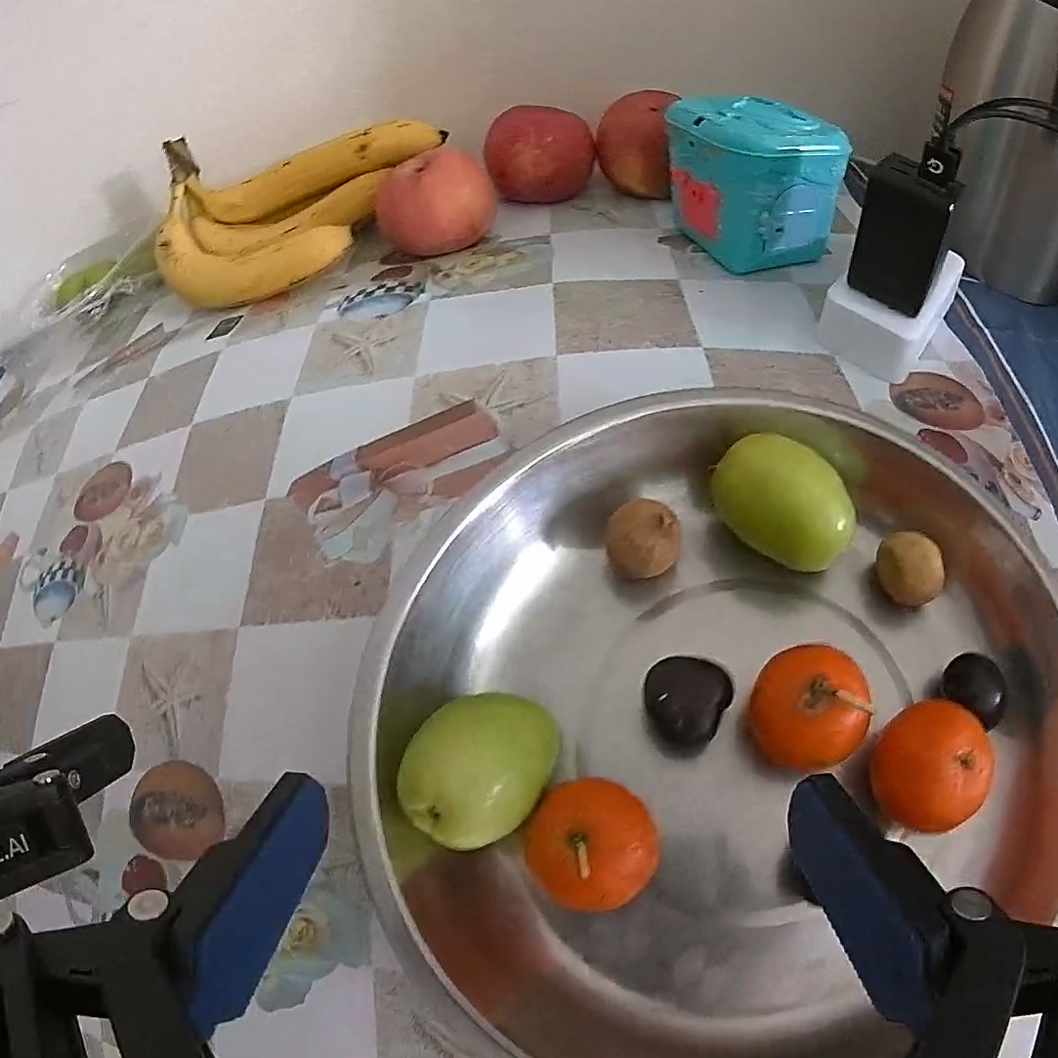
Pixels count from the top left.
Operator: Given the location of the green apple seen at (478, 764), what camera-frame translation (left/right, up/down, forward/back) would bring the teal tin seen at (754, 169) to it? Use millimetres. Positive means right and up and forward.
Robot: -112, -244, -65
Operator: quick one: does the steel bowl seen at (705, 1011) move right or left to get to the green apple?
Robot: left
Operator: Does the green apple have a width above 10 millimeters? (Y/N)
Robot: Y
